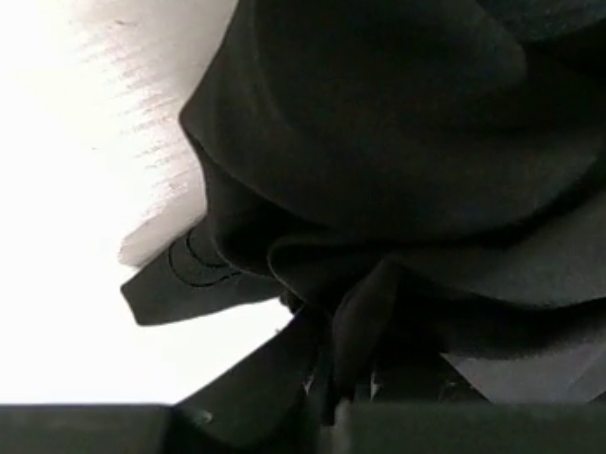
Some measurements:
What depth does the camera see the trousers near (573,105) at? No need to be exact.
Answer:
Somewhere near 10 centimetres.
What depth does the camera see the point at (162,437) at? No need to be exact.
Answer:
Somewhere near 4 centimetres.
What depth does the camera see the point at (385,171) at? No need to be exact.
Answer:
Somewhere near 11 centimetres.
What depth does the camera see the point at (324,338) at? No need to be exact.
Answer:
Somewhere near 10 centimetres.
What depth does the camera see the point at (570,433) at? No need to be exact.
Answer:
Somewhere near 3 centimetres.
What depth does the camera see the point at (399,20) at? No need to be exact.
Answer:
Somewhere near 9 centimetres.
